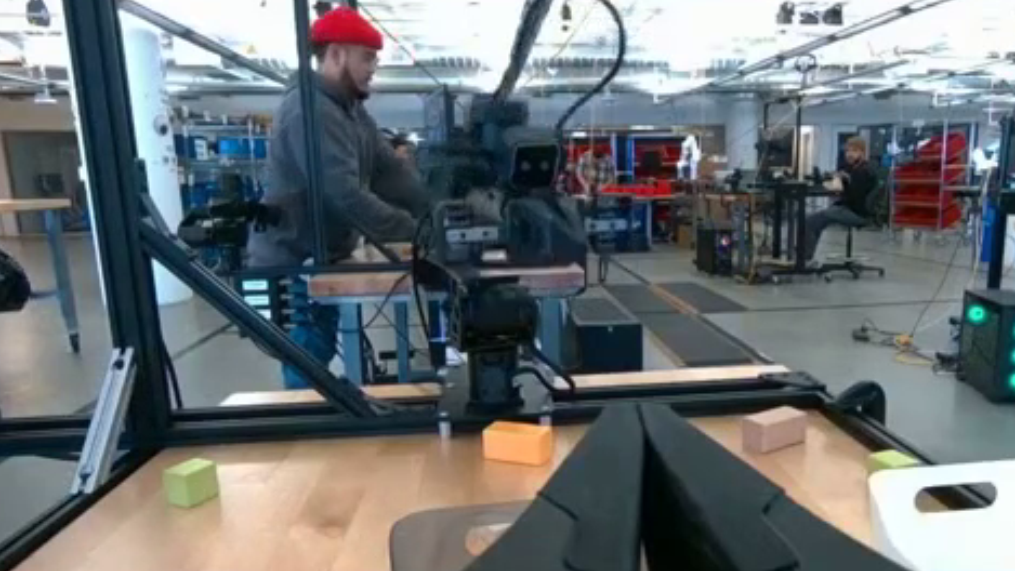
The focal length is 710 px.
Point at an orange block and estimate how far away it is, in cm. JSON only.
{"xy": [520, 442], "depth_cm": 68.0}
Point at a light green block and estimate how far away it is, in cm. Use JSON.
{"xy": [191, 476], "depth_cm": 60.3}
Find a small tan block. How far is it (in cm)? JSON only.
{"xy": [773, 429], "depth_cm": 69.0}
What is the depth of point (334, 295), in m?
2.04
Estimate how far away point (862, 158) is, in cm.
523.4
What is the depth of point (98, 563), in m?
0.51
